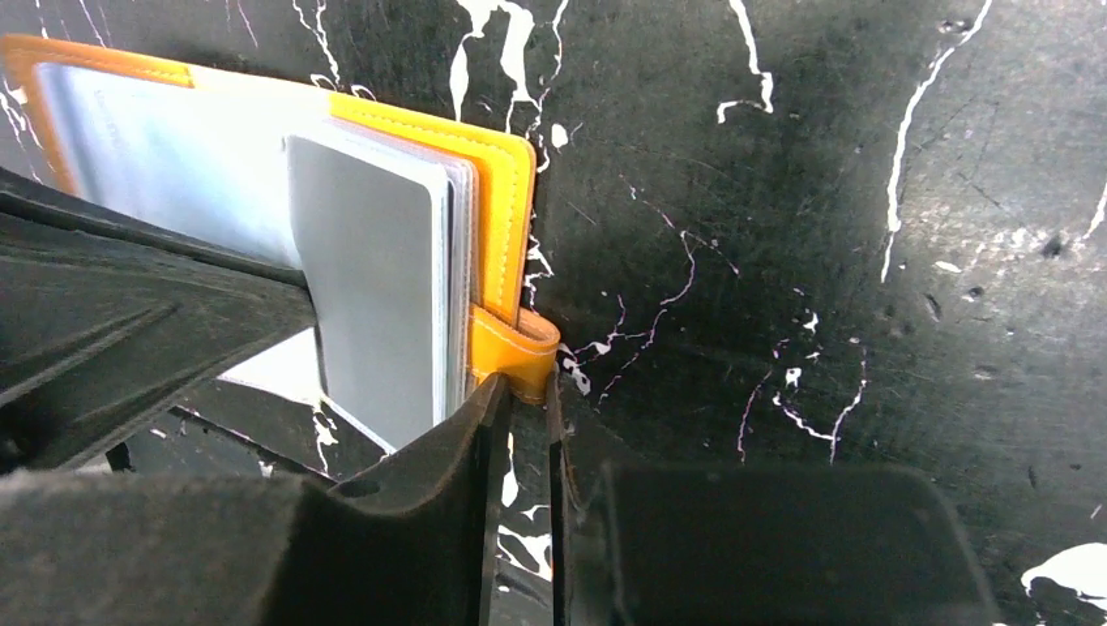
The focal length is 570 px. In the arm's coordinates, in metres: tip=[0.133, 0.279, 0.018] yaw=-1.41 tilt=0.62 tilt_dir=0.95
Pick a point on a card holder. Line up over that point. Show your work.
Card holder: pixel (513, 338)
Going straight down, the gripper lands at: (524, 385)
Error right in the picture ≈ -0.001 m
Error up in the picture ≈ 0.015 m
Picture right, in the arm's axes = (cos(yaw), sin(yaw)) = (cos(-1.41), sin(-1.41)) = (0.160, -0.987)
Picture up, in the arm's axes = (-sin(yaw), cos(yaw)) = (0.987, 0.160)
Move = error right × picture right + error up × picture up = -0.001 × (0.160, -0.987) + 0.015 × (0.987, 0.160) = (0.015, 0.003) m
Goal = tip + move = (0.133, 0.279) + (0.015, 0.003) = (0.148, 0.282) m
Length of the move = √(0.015² + 0.003²) = 0.015 m
Lined up before moving (within 0.02 m)? 0.015 < 0.02, so yes
